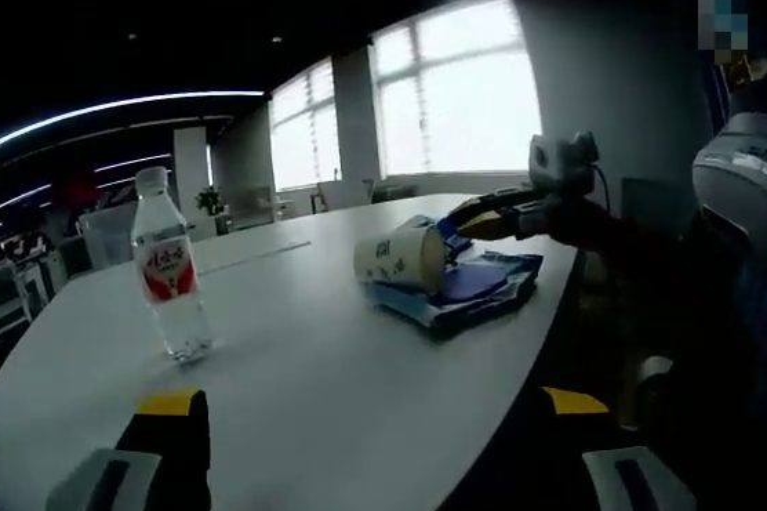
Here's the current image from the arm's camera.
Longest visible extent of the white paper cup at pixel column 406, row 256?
9.9 cm
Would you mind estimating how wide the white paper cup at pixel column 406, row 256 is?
5.8 cm
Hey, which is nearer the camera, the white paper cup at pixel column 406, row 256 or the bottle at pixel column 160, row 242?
the bottle
